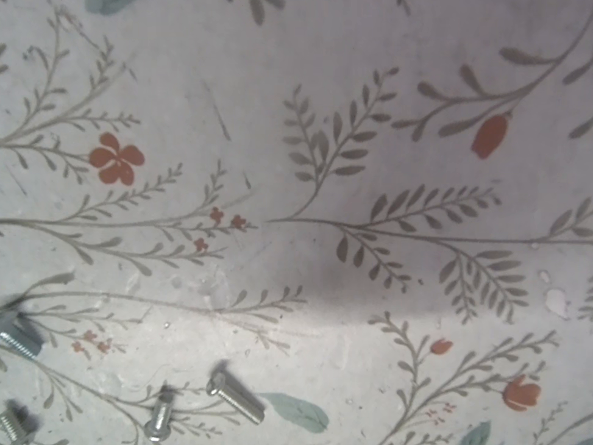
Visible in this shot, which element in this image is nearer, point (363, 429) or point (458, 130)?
point (458, 130)

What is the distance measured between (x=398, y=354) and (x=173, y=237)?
0.08 metres

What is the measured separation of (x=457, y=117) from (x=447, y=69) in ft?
0.04

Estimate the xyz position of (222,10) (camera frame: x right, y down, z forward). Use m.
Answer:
(-0.019, -0.049, 0.106)

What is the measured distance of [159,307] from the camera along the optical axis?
0.13 m

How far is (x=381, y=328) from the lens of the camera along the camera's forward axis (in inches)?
5.06

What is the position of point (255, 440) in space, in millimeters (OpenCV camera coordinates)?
(-15, 72, 139)

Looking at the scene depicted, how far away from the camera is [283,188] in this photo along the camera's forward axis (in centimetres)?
11.7

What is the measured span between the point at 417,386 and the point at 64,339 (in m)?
0.12

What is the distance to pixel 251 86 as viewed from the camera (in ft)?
0.36

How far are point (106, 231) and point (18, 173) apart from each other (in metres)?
0.03

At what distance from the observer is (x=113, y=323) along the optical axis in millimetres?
128

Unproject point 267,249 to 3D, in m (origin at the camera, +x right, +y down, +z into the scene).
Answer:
(-0.009, 0.008, 0.122)

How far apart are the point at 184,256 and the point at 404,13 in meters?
0.09

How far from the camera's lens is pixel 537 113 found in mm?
113

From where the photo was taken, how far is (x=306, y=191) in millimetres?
118

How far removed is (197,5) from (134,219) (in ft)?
0.18

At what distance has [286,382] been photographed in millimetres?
133

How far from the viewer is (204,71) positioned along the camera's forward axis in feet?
0.36

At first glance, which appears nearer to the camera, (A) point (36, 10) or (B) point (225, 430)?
(A) point (36, 10)
